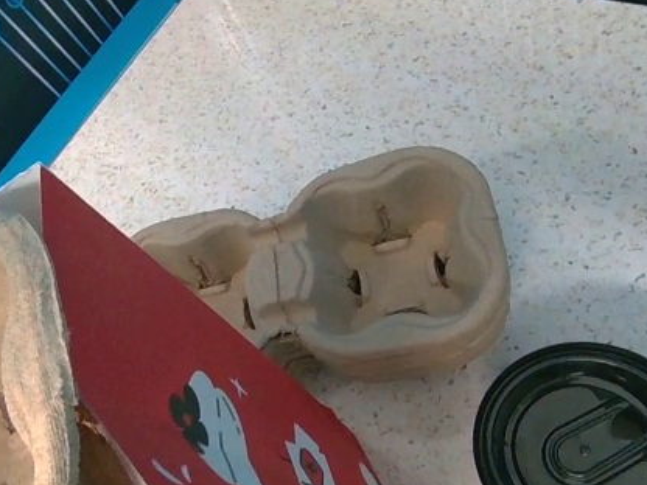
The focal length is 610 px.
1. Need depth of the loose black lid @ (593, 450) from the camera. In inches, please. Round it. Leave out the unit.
11
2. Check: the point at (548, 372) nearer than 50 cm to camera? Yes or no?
Yes
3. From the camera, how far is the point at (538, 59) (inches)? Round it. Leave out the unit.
17
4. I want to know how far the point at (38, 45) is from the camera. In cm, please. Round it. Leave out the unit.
60
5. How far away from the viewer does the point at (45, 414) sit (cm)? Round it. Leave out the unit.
9
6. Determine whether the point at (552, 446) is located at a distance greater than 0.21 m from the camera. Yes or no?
Yes
